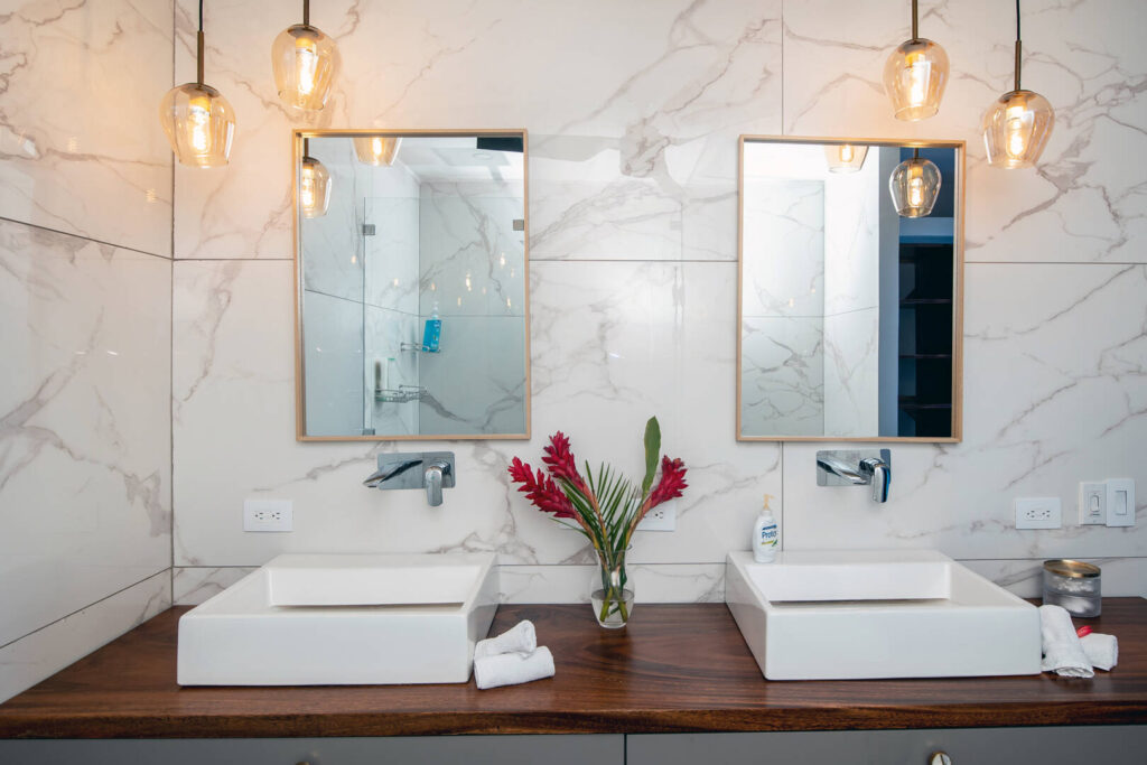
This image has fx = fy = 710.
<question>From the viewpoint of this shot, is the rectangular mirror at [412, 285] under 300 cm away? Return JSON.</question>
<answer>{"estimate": true}</answer>
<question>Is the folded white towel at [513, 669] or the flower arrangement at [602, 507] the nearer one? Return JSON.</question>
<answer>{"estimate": "folded white towel"}</answer>
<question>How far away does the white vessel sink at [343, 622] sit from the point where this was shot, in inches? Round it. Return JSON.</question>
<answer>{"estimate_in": 50}</answer>
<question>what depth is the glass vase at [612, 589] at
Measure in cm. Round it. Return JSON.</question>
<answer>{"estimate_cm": 148}</answer>
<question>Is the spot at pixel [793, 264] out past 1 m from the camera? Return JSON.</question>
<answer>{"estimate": true}</answer>
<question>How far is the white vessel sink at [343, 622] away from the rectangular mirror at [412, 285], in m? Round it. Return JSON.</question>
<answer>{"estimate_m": 0.74}</answer>
